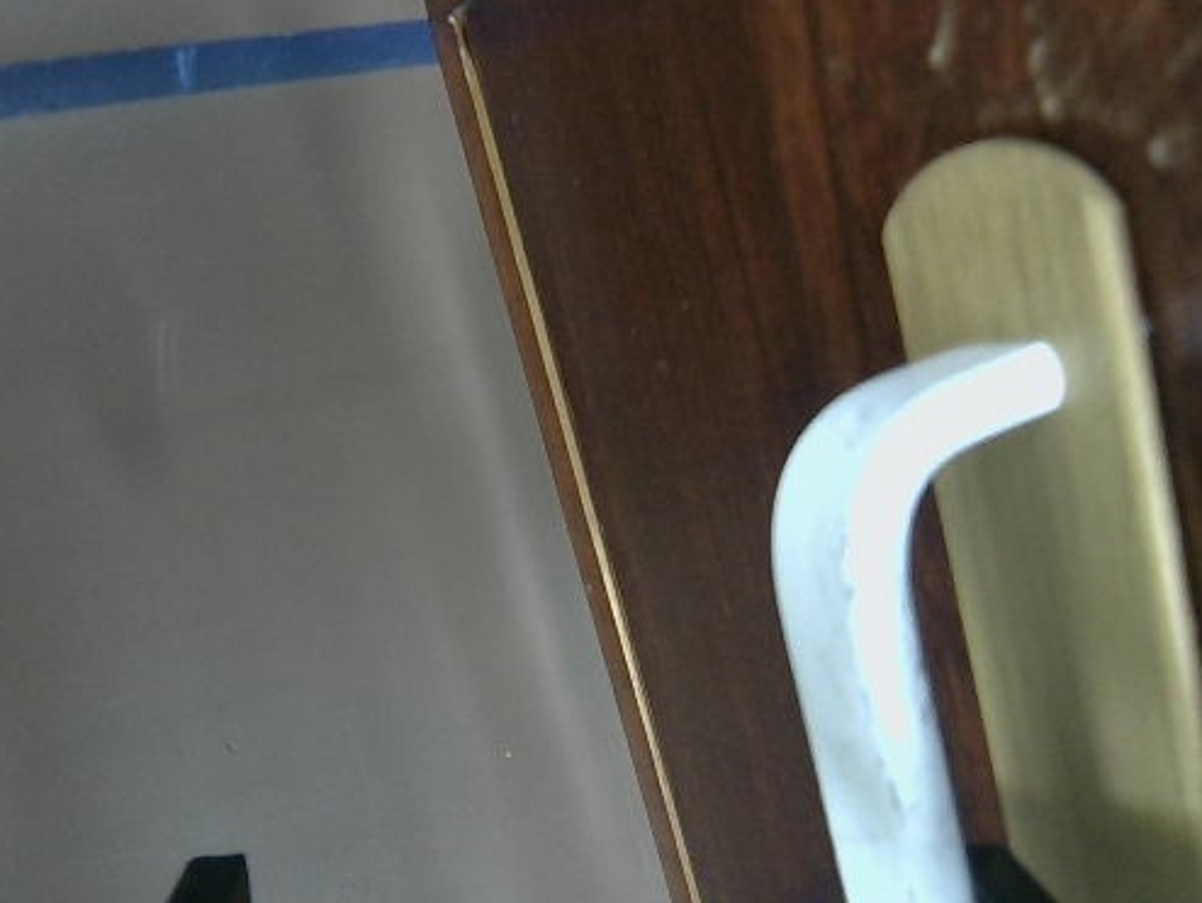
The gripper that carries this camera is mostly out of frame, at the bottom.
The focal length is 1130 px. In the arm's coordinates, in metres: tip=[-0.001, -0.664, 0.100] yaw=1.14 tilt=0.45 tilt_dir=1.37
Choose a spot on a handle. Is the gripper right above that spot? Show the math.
Handle: at (882, 685)
Going straight down, the gripper lands at: (368, 726)
Gap right in the image ≈ 0.013 m
Gap up in the image ≈ 0.034 m
Image right, in the arm's axes = (cos(yaw), sin(yaw)) = (cos(1.14), sin(1.14)) = (0.418, 0.909)
Image up, in the arm's axes = (-sin(yaw), cos(yaw)) = (-0.909, 0.418)
Move = gap right · image right + gap up · image up = 0.013 · (0.418, 0.909) + 0.034 · (-0.909, 0.418) = (-0.025, 0.026) m
Target = tip + move = (-0.001, -0.664) + (-0.025, 0.026) = (-0.026, -0.638) m
Distance to move = √((-0.025)² + 0.026²) = 0.036 m
Lined up (within 0.02 m)? 0.036 ≥ 0.02, so no
